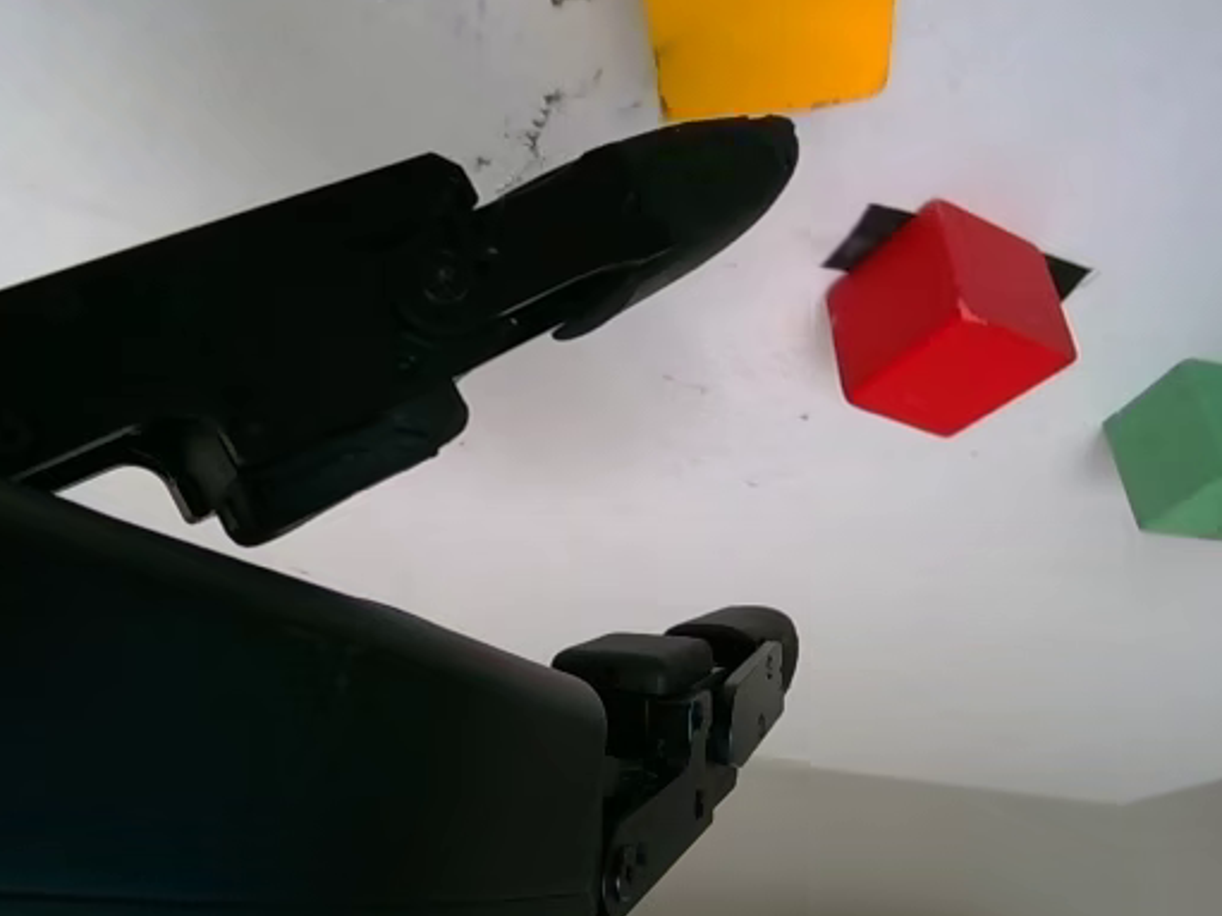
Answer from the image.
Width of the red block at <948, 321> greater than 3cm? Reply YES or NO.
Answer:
YES.
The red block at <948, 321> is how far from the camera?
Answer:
Approx. 26.0cm.
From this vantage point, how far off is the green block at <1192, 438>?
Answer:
Approx. 33.8cm.
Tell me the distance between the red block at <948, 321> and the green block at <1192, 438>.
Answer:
Approx. 15.1cm.
